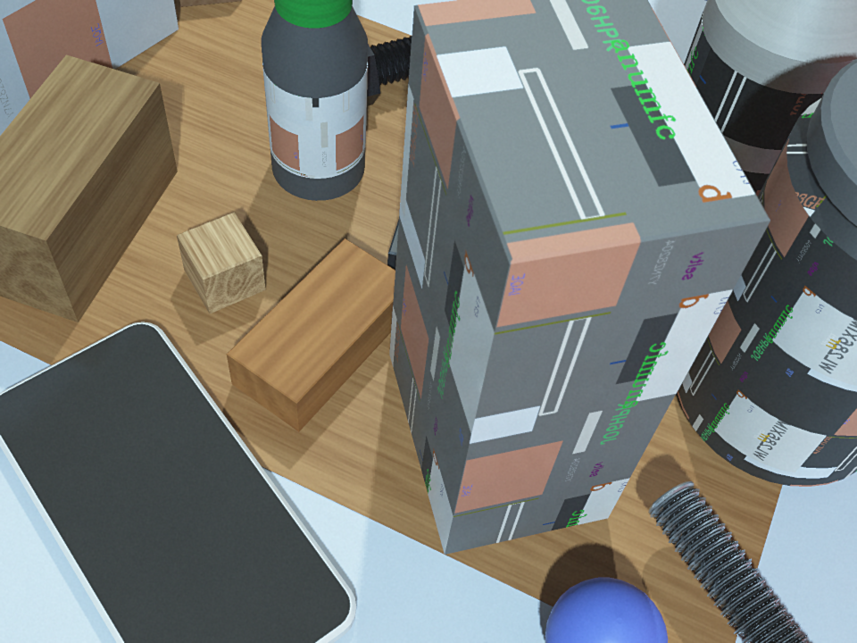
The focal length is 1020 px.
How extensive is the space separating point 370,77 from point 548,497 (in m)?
0.22

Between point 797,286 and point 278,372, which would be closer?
point 797,286

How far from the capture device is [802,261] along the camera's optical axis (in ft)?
1.00

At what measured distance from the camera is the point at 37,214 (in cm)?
37.5

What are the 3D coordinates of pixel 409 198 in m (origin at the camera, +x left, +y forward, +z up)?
(0.006, 0.319, 0.038)

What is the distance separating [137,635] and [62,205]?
0.517 feet

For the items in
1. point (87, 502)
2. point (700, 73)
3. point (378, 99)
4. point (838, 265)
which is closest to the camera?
point (838, 265)

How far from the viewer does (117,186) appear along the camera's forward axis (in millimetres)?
409

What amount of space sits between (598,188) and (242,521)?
0.635 feet

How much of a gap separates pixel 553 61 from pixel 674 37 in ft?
1.00

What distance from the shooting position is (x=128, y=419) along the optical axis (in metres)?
0.38

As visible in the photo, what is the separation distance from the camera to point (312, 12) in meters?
0.38

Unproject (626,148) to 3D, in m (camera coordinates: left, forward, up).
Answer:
(-0.047, 0.244, 0.041)

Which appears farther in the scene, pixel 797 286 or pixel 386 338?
pixel 386 338

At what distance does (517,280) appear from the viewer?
229 millimetres

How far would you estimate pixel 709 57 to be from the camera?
15.70 inches

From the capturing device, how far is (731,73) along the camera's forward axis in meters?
0.39
